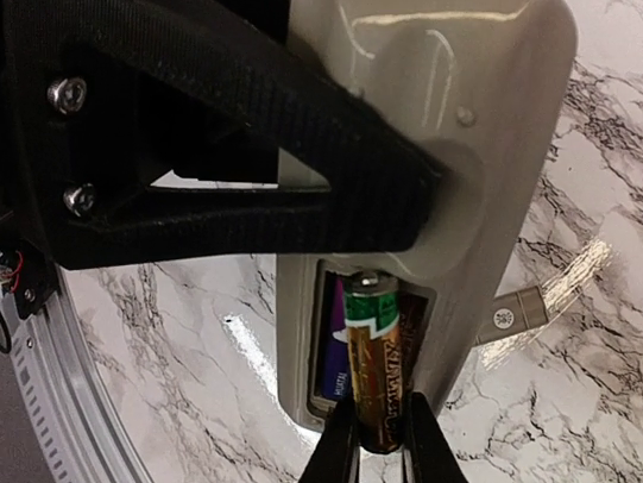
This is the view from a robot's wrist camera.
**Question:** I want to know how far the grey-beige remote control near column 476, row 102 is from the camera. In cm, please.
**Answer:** 5.7 cm

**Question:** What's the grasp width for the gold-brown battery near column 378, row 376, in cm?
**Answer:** 1.1 cm

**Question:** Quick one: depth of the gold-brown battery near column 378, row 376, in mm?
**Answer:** 81 mm

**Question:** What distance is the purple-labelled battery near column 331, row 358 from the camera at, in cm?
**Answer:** 9.4 cm

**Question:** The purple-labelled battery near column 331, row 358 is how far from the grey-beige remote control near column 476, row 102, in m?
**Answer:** 0.068 m

